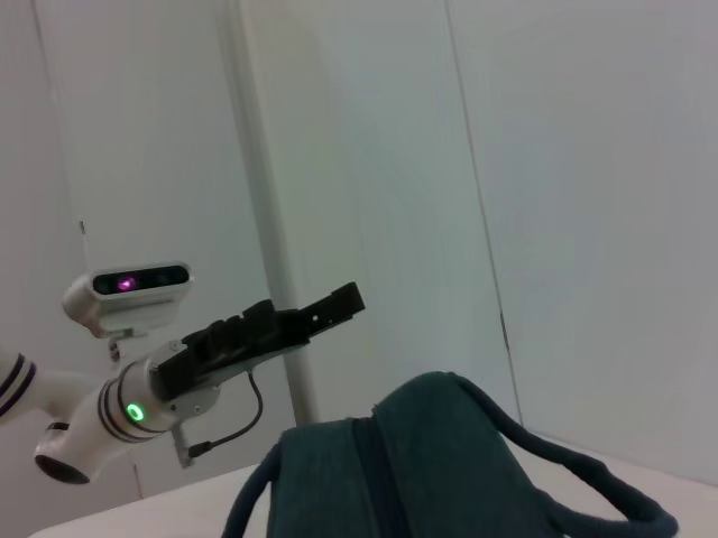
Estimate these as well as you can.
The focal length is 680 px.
In this photo, of the spot at pixel (338, 111) and the spot at pixel (139, 89), the more distant one is the spot at pixel (139, 89).
In camera coordinates, the spot at pixel (63, 332) has a depth of 1.37 meters.
The distance from the camera to the spot at pixel (194, 100) is 1.41 meters.
The camera sees the spot at pixel (445, 93) at a depth of 0.84 meters.
The distance between the lens and the spot at pixel (350, 397) is 1.28 meters.
The real-world distance between the spot at pixel (139, 89) and the spot at pixel (338, 111) is approximately 0.52 meters.
